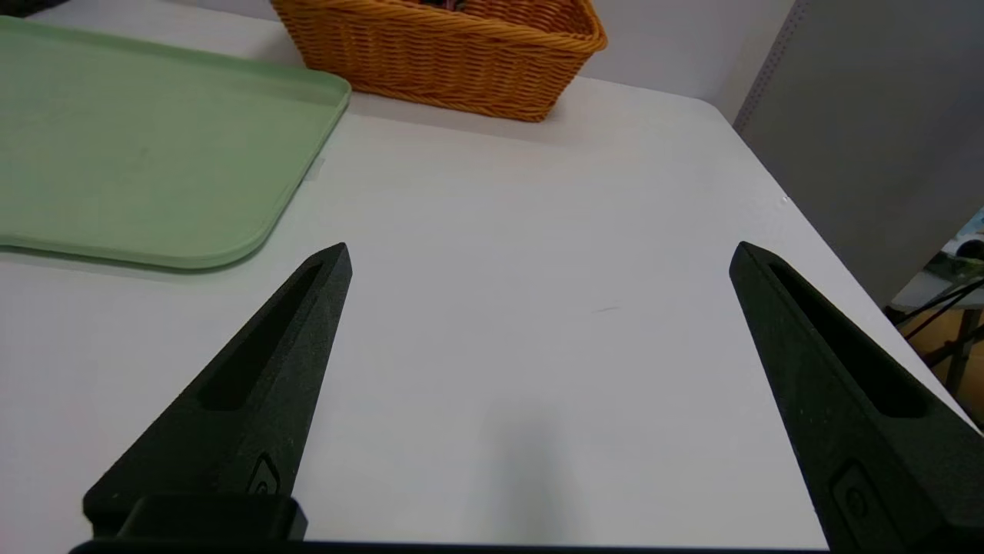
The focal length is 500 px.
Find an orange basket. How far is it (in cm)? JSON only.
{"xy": [490, 58], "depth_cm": 41.5}
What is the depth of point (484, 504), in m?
0.195
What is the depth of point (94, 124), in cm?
34.1
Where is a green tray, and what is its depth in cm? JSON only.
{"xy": [162, 137], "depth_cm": 34.3}
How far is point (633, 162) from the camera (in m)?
0.446
